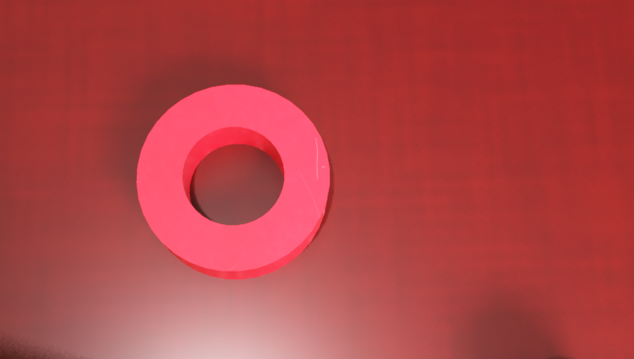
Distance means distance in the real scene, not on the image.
measured distance the spot at pixel column 178, row 160 to the spot at pixel column 308, row 124: 0.043 m.
the spot at pixel column 178, row 160 depth estimate: 0.267 m.
point-to-point distance the spot at pixel column 285, row 211–the spot at pixel column 551, row 113: 0.101 m.
camera depth of the spot at pixel column 262, row 96: 0.273 m.
the spot at pixel column 167, row 148 to the spot at pixel column 262, row 96 dist: 0.034 m.
